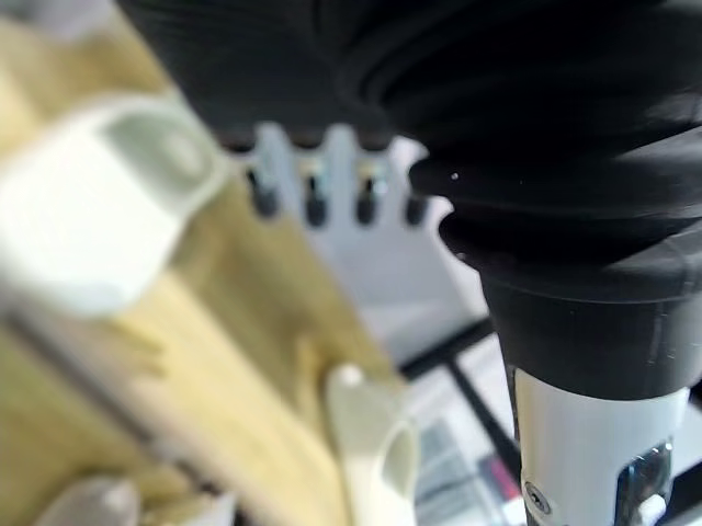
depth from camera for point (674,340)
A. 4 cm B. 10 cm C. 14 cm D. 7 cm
D
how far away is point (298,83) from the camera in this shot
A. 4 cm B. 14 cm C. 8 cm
C
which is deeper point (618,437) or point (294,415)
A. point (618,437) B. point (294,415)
B
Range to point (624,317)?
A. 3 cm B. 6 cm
B
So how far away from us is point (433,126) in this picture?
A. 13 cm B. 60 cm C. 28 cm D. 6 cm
D
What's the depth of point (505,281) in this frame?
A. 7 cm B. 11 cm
A
